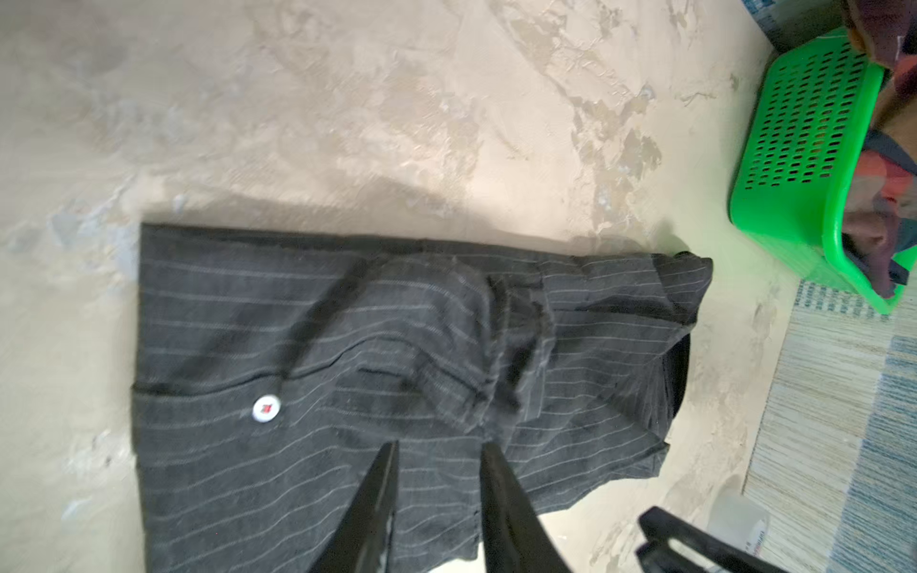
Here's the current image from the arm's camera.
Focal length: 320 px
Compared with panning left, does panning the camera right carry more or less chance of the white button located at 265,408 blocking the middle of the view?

less

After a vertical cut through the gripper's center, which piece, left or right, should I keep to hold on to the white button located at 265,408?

left

